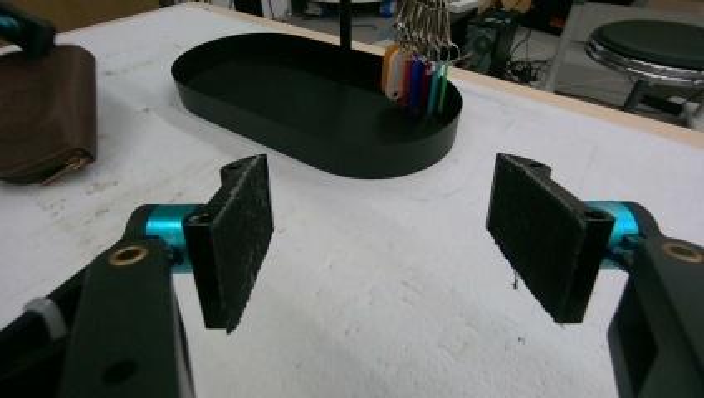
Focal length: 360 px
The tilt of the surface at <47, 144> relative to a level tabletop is 32 degrees.
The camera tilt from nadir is 48 degrees.
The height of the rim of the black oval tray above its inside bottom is 0.028 m.
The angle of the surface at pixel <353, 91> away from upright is 87 degrees.
